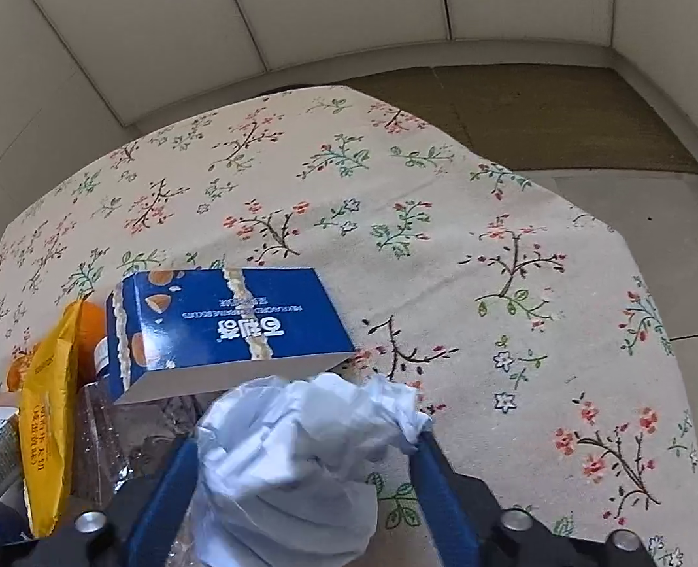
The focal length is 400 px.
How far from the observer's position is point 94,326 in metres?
0.194

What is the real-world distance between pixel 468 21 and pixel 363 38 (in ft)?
0.746

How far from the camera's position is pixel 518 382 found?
0.157 meters

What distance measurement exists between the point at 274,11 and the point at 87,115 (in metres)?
0.474

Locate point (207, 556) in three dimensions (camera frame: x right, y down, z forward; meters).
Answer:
(-0.039, 0.077, 0.090)

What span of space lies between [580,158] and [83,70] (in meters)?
1.043

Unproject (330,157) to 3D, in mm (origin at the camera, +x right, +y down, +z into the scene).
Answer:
(-11, -88, 270)

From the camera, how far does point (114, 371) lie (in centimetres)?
13.8

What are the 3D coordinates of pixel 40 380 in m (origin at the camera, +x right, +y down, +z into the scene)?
(-0.162, 0.046, 0.162)

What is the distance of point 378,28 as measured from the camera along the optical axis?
2.371 feet

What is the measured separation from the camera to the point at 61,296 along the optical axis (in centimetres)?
24.5

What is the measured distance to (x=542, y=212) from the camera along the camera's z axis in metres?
0.220

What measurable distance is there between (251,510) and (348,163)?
0.223m

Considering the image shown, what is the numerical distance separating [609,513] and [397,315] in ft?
0.434

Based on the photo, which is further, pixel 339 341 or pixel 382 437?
pixel 339 341

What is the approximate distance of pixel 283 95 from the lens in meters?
0.331

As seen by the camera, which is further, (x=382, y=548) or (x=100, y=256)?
(x=100, y=256)

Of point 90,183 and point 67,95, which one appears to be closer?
point 90,183

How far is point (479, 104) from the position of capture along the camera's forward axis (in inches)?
28.07

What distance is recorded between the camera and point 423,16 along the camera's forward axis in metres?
0.695

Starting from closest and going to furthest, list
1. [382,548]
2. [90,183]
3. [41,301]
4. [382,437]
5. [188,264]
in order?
[382,437]
[382,548]
[188,264]
[41,301]
[90,183]

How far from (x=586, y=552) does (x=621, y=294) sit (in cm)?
14.9

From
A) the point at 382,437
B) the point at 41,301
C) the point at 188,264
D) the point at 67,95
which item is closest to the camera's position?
the point at 382,437
